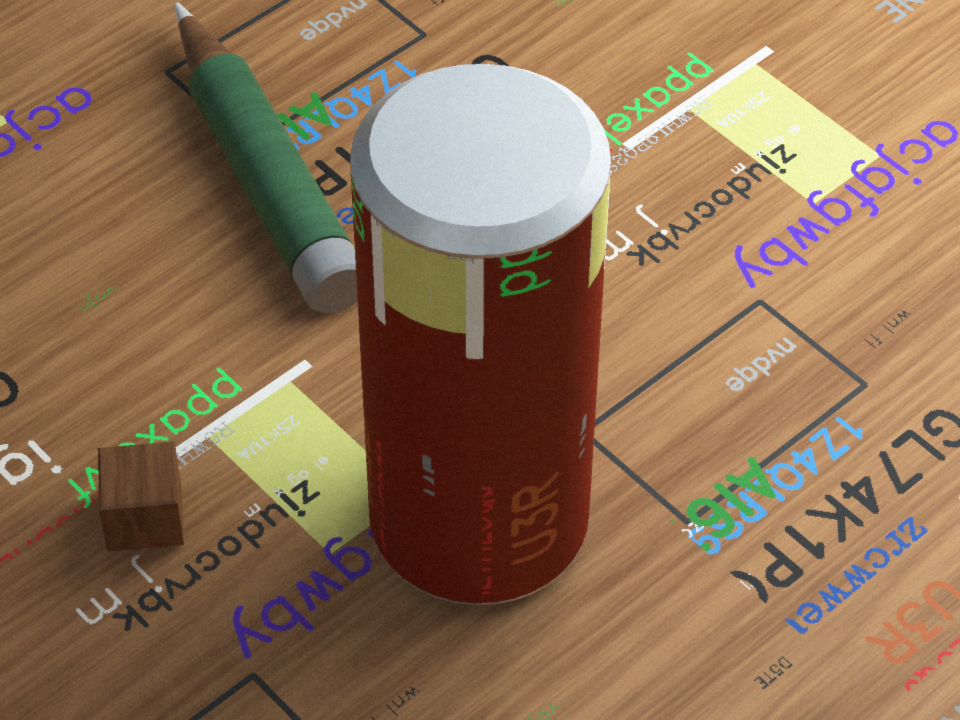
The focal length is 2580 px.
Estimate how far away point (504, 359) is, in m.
0.536
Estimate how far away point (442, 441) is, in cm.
56.0
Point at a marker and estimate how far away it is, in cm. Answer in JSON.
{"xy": [270, 170], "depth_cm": 67.6}
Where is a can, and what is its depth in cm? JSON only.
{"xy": [479, 326], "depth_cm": 52.7}
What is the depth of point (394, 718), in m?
0.594
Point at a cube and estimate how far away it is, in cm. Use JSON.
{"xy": [140, 496], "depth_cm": 61.0}
